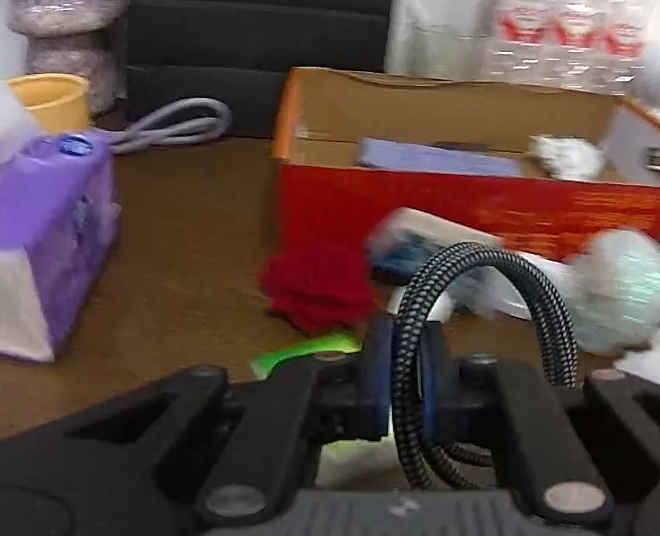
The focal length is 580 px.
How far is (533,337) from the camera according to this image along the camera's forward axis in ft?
1.042

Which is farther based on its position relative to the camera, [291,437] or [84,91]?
[84,91]

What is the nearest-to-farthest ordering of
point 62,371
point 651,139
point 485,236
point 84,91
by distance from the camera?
point 62,371 → point 485,236 → point 84,91 → point 651,139

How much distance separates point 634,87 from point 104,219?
59.2 centimetres

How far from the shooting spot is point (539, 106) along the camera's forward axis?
529 mm

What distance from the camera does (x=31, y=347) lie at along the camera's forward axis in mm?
264

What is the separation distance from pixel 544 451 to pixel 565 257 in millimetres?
312

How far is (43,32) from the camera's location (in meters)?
0.489

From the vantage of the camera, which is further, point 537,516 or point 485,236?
point 485,236

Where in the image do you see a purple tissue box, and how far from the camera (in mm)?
(0, 258), 235 mm

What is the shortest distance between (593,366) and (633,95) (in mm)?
460

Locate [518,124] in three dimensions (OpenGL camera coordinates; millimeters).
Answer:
(185, 140, -538)

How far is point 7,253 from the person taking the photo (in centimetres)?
23.5

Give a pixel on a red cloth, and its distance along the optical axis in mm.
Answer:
(317, 282), 310 mm

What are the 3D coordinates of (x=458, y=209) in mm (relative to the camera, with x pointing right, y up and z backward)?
(74, 34, -328)

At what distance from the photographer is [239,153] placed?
0.509 metres

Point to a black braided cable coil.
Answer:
[486,258]

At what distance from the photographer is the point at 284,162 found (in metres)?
0.319

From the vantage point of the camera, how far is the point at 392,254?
331 millimetres

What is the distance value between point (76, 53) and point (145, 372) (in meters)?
0.392
